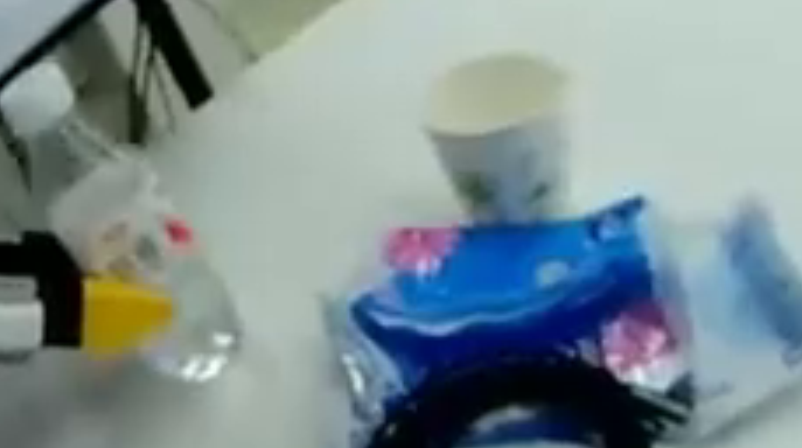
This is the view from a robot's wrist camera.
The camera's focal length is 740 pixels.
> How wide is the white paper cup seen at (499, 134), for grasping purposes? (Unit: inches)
2.5 inches
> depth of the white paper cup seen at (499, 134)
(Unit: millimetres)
325 millimetres
